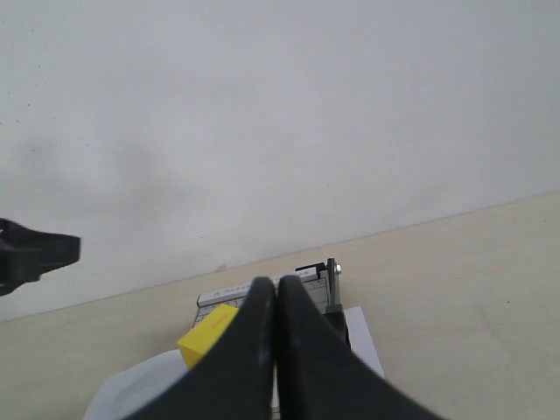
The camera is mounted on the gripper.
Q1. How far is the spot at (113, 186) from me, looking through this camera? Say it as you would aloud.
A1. Sixty-nine centimetres

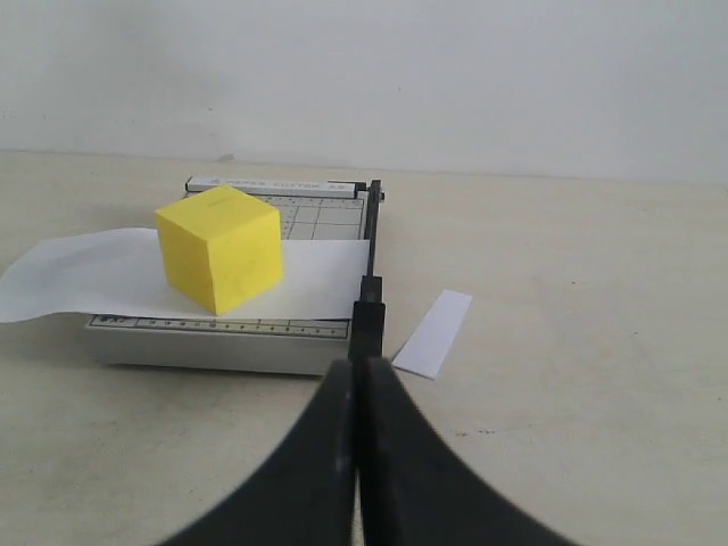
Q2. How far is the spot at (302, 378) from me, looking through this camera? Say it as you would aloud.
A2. Thirty-nine centimetres

